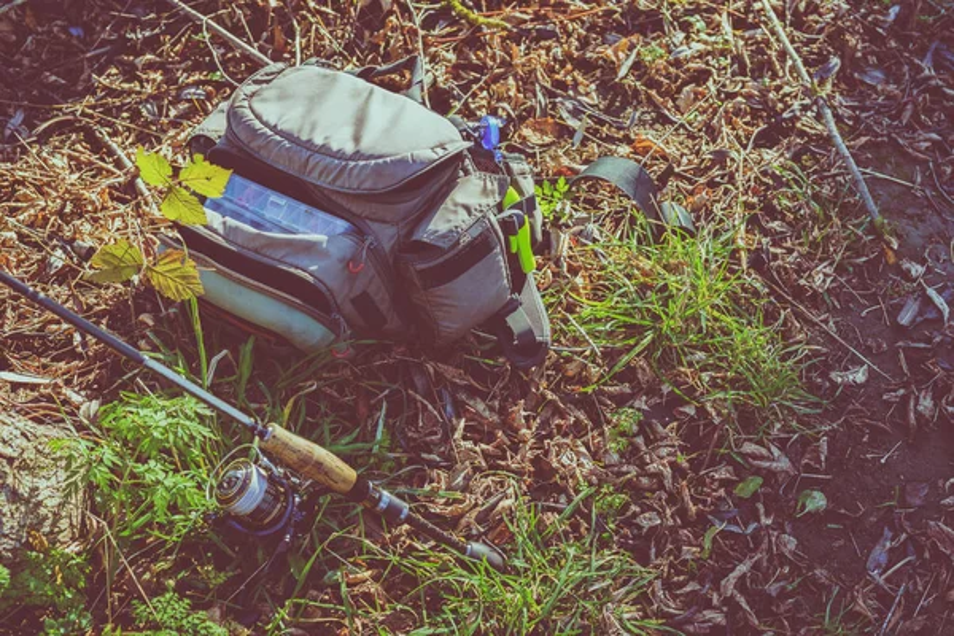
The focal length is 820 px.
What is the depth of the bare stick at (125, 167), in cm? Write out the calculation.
Edges: (94, 126), (158, 213)
Actual size: about 45.3 cm
Size in the image = sqrt((158 - 94)^2 + (213 - 126)^2) = 108 px
Depth = focal length * actual size / size in the image = 820 * 45.3 / 108 = 343.9 cm
